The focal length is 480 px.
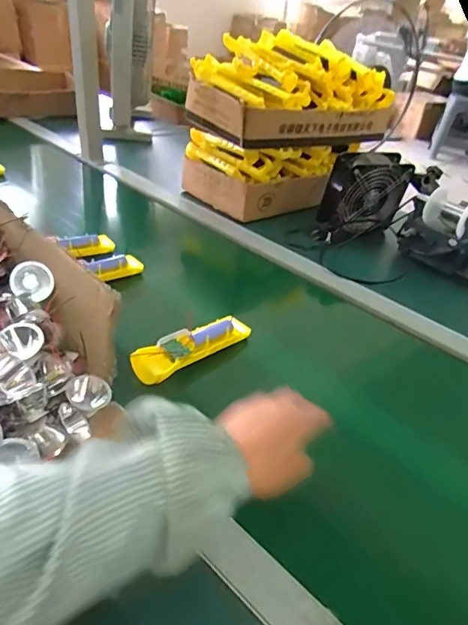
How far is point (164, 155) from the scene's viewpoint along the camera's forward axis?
4.766 feet

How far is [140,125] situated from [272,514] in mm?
1476

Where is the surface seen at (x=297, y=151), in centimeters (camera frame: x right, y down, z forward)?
(13.3, -33.9, 100.3)

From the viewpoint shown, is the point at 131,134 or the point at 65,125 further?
the point at 65,125

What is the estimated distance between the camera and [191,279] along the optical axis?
112.2cm

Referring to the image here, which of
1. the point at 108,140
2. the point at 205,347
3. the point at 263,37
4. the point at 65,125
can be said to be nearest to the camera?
the point at 205,347

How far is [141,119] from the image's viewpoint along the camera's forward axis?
172.2 centimetres

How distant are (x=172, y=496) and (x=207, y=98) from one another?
32.86 inches

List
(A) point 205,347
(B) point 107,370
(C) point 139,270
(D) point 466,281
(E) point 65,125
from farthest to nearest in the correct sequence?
(E) point 65,125
(D) point 466,281
(C) point 139,270
(A) point 205,347
(B) point 107,370

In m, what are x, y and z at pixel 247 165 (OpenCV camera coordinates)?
(0.027, -0.297, 0.965)

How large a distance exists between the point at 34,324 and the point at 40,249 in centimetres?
12.0

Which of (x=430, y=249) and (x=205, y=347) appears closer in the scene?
(x=205, y=347)

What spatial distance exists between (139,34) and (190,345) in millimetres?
1086

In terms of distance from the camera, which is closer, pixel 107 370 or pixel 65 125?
pixel 107 370

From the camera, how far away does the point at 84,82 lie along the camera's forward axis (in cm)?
112.3

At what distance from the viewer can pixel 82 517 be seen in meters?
0.261

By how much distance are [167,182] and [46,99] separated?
19.33 inches

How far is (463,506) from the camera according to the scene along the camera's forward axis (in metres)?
0.516

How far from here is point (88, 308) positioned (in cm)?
48.6

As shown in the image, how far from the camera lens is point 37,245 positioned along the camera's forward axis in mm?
551

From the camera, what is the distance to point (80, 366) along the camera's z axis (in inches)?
20.72

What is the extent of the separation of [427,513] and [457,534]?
35 mm

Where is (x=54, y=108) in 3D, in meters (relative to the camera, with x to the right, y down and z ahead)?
(-0.587, -0.666, 1.556)
